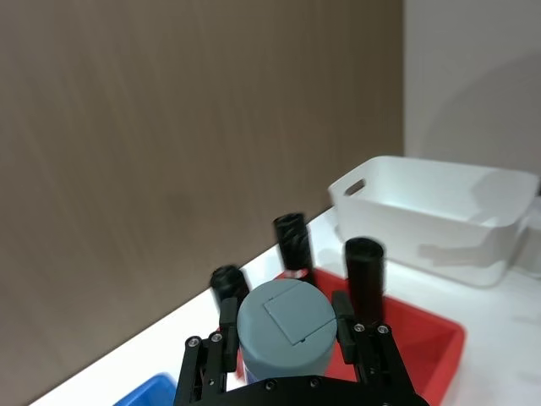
The black cylinders @ (293, 241) are how far from the camera? Reply in plain English. If something is missing from the image, reply 'missing'.

I'd say 43.3 cm.

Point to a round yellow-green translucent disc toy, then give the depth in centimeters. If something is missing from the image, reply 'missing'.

missing

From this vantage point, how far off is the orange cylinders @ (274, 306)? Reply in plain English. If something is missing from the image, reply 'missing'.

missing

